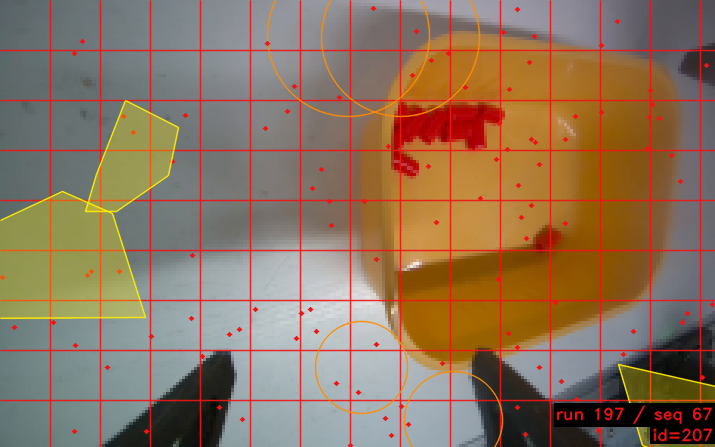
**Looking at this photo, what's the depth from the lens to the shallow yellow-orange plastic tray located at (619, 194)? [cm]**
Close to 21.3 centimetres.

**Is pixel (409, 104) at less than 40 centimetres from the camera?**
Yes.

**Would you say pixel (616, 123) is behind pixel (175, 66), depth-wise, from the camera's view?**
Yes.

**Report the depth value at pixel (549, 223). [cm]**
It's about 23.8 centimetres away.

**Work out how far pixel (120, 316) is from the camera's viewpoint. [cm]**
14.1 centimetres or so.

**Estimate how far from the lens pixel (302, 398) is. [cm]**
The depth is 18.2 centimetres.

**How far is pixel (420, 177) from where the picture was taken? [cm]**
That's 18.8 centimetres.

